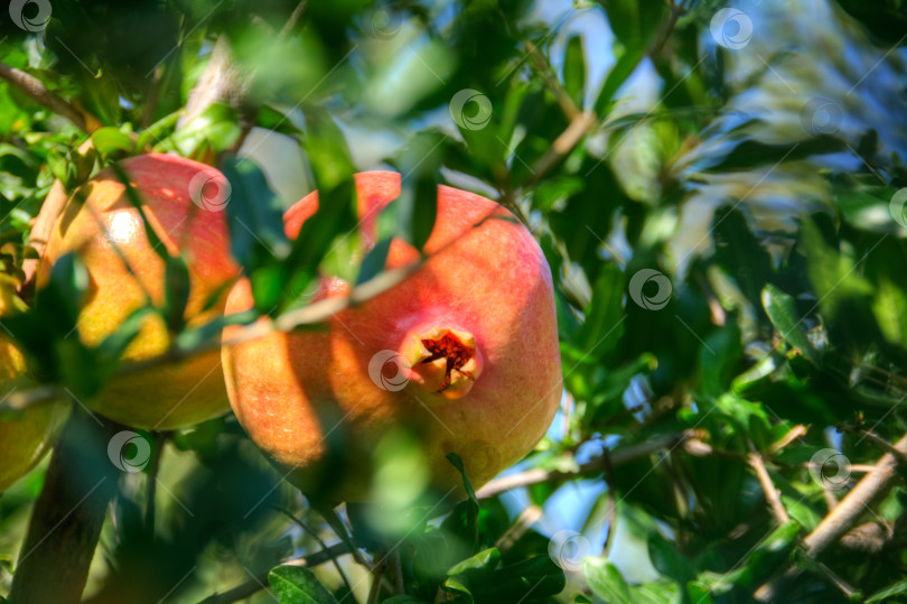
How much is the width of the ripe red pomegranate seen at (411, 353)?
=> approx. 86 millimetres
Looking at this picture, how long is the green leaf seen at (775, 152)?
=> approx. 48 millimetres
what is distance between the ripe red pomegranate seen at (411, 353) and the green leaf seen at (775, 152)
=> approx. 169 millimetres
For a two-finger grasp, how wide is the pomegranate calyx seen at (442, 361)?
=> approx. 21 millimetres
